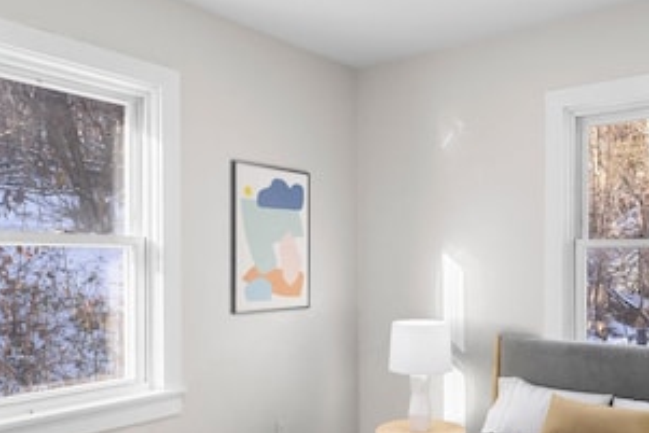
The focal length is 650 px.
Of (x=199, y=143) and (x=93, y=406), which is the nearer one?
(x=93, y=406)

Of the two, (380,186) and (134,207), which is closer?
(134,207)

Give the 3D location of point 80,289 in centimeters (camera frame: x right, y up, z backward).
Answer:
(-105, -33, -299)

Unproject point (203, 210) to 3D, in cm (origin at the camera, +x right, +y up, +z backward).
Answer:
(-58, 2, -336)

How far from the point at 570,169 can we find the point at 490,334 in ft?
3.29

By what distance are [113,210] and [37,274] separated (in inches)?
17.6

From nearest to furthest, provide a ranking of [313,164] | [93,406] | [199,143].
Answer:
[93,406] < [199,143] < [313,164]

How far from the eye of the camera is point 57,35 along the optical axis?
9.41 ft

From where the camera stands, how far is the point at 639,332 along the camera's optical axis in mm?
3035

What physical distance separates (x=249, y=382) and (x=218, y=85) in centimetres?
157

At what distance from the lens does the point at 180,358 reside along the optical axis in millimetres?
3191

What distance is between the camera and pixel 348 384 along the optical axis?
13.5ft

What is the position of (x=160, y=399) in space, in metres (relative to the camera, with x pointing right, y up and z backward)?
(-0.75, -0.86, -3.08)

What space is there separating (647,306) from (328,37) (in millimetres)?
2254

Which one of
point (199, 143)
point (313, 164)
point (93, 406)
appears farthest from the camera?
point (313, 164)

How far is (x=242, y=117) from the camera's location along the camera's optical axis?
358cm

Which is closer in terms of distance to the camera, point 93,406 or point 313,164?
point 93,406

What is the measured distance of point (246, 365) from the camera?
11.5 ft

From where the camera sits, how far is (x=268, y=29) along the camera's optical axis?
12.0 ft

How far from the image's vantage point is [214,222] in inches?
134

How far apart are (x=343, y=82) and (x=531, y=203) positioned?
1.51 meters

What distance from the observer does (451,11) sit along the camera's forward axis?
10.9 feet

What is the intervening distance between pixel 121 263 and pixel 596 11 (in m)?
2.62
